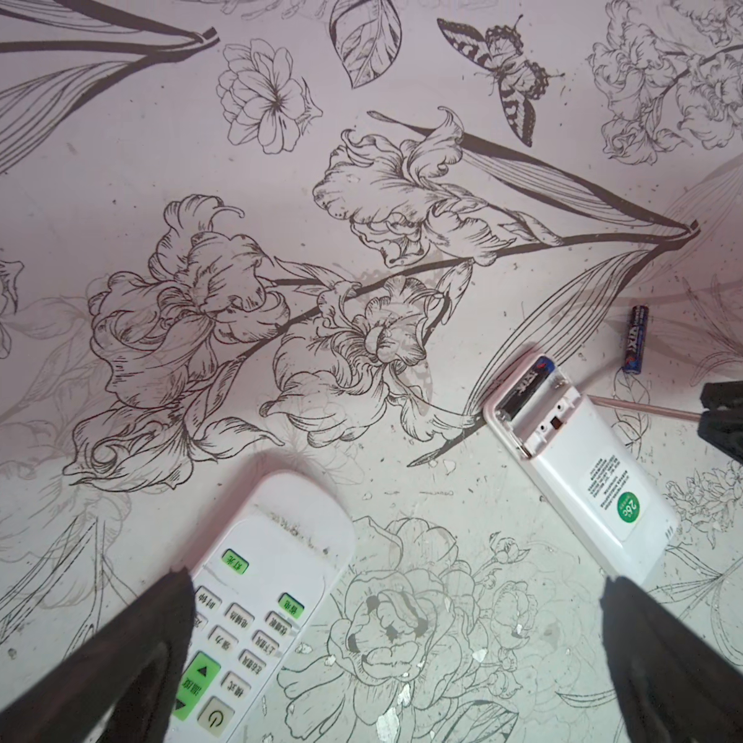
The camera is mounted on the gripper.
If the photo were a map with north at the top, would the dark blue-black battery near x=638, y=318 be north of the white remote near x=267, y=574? yes
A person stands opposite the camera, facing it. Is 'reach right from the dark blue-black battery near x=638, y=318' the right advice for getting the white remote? yes
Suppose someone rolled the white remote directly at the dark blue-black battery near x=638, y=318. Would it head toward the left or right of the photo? right
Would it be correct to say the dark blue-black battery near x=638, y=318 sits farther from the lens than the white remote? yes
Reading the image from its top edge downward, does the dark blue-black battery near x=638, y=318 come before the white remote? yes
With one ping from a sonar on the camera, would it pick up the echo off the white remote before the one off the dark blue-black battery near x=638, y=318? yes
